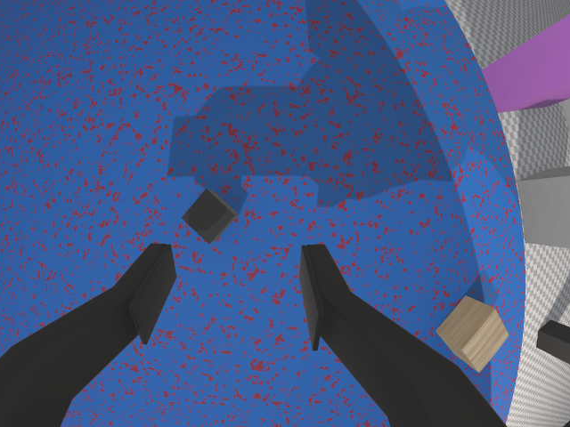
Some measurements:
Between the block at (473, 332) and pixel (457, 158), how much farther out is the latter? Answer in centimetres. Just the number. 2.7
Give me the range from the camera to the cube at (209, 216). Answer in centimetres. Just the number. 12.0
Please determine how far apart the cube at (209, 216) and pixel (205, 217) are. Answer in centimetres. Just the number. 0.2
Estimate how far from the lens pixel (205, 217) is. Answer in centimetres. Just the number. 12.0
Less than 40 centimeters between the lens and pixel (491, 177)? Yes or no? yes
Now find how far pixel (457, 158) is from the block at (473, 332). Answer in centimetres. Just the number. 10.4
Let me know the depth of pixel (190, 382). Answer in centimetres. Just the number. 13.8
